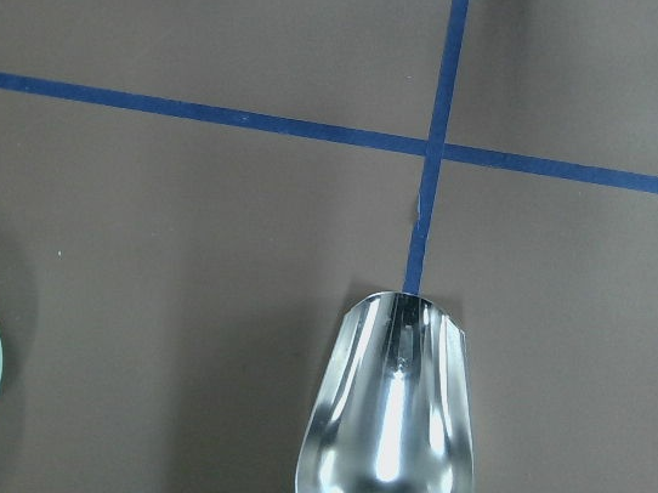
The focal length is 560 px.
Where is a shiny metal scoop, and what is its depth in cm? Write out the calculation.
Position in the image: (389, 429)
Edges: (319, 392), (466, 392)
Size in the image = 466 - 319 = 147 px
True size ~ 8.5 cm
Distance = focal length * true size / size in the image = 560 * 8.5 / 147 = 32.4 cm
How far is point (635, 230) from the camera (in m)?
0.338
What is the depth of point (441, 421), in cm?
31.7
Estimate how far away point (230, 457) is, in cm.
34.7
